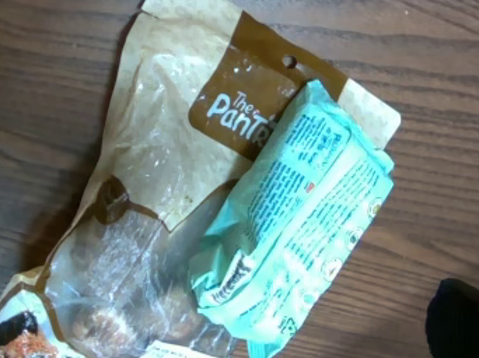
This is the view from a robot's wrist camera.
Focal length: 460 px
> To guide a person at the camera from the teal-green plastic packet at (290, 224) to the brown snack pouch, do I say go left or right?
left
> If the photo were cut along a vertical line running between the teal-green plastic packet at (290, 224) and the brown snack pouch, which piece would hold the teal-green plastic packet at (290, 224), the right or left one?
right
